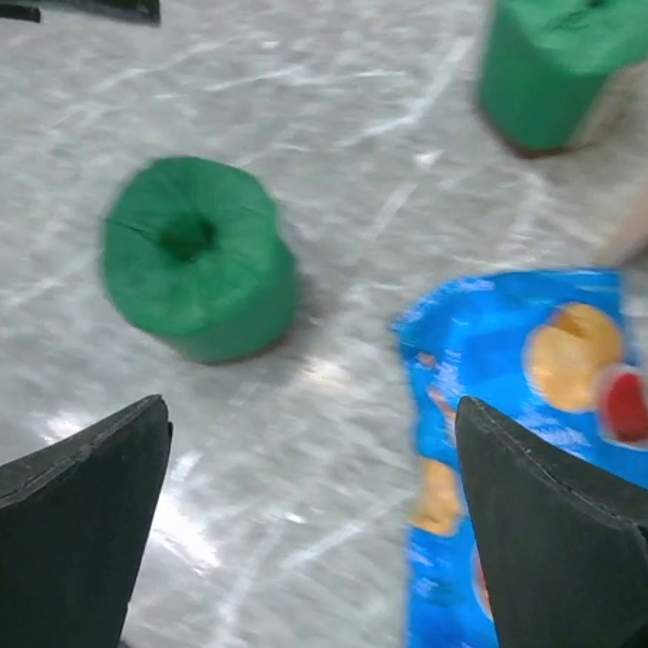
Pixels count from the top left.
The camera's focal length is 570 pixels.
Which object is more distant from the gripper's fingertips, the blue chip bag at pixel x=538, y=344 or the green roll at pixel x=199, y=268?
The blue chip bag
Quick one: is the green-wrapped paper towel roll at pixel x=564, y=60 right or left of the gripper in the frame?
Right
Down or up in the picture: which way must the blue chip bag at pixel x=538, y=344 go to end up at the green-wrapped paper towel roll at pixel x=564, y=60?
Up
If the camera-carrying gripper advances 0.19 meters, do the fingertips travel past the point even with the green-wrapped paper towel roll at pixel x=564, y=60? Reply YES or NO.
NO
